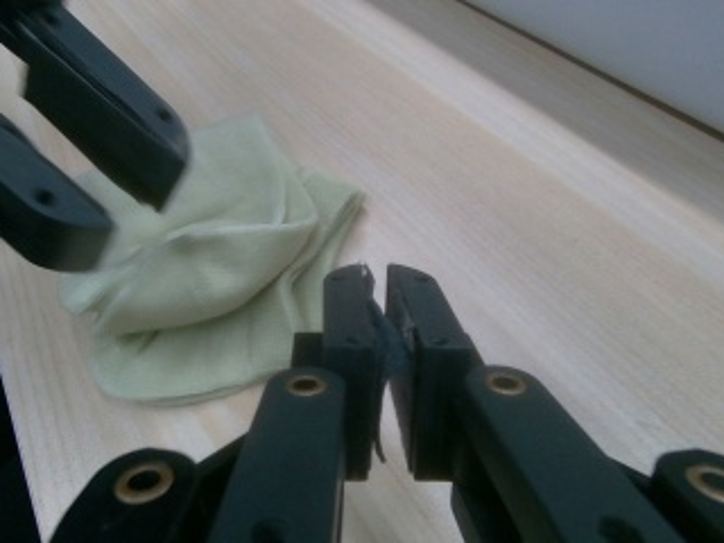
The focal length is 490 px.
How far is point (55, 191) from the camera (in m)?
0.09
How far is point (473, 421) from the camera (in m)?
0.06
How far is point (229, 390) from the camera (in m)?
0.15
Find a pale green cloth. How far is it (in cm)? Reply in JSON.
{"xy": [197, 297], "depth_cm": 15.1}
